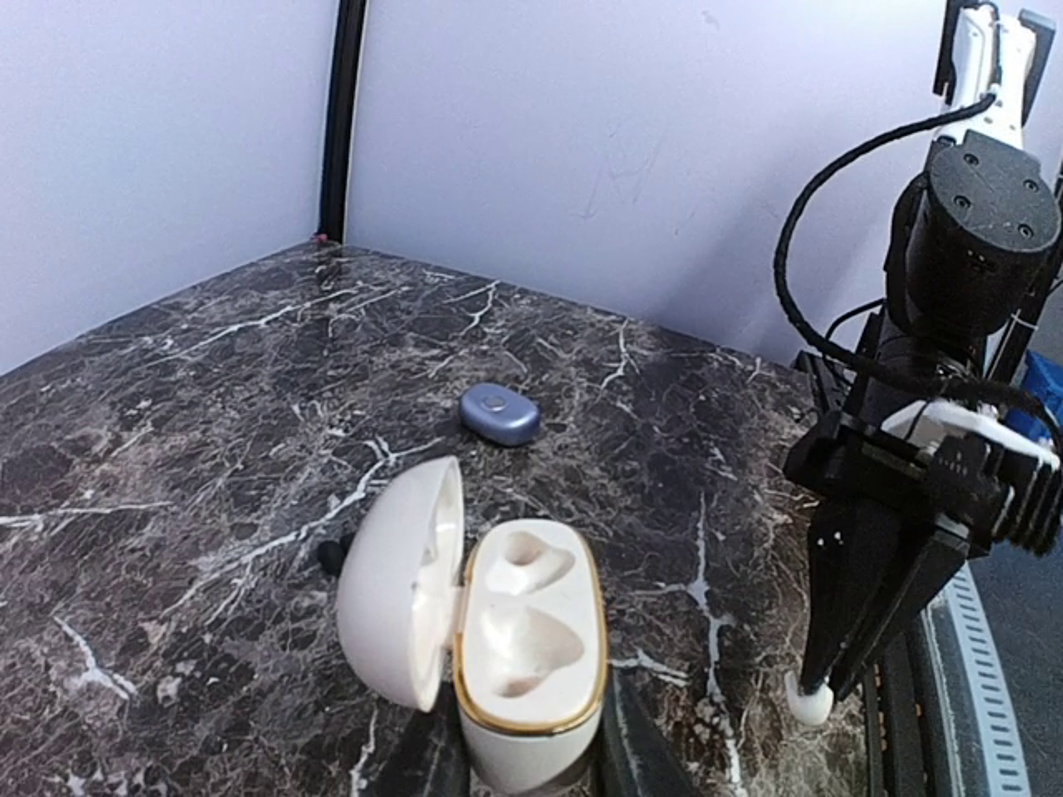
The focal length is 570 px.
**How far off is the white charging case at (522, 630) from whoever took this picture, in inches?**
3 in

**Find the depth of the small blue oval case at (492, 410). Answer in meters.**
0.41 m

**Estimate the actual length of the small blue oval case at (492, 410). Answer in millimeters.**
62 mm

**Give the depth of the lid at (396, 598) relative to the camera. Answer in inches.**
3 in

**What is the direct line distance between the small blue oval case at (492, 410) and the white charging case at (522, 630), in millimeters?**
331 mm

